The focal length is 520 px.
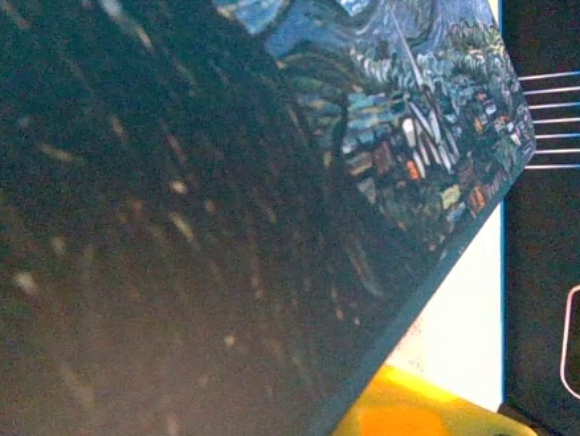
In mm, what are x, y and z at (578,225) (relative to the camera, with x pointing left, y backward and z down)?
(-339, -602, 9)

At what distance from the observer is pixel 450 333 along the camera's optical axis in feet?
1.410

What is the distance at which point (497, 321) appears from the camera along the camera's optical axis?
1.890 ft

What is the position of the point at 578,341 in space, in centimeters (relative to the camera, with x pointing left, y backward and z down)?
(-9.9, -17.8, 4.2)

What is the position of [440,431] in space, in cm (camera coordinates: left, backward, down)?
(-1.8, -6.4, 2.6)

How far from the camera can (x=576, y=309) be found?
0.177 metres

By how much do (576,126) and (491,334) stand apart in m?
0.266

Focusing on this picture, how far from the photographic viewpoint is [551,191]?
617mm

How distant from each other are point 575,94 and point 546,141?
0.062 m

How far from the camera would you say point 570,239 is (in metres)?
0.608

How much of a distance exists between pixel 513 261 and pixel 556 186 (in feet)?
0.349

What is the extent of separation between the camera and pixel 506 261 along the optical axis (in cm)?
65.0

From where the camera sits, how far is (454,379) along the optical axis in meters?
0.441

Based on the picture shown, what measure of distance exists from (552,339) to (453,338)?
0.262 m

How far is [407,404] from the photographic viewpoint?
70mm

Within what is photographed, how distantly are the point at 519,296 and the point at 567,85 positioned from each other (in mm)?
262

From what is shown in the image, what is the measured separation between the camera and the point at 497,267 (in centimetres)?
57.6
